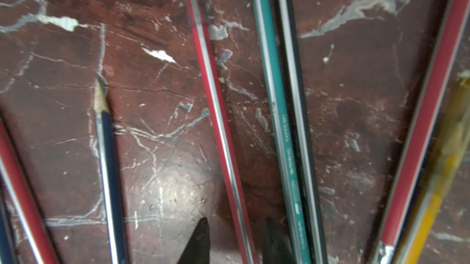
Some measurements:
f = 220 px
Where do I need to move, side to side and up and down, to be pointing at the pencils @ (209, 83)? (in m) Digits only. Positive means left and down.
[+0.012, -0.052]
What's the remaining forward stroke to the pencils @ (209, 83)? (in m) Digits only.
0.030
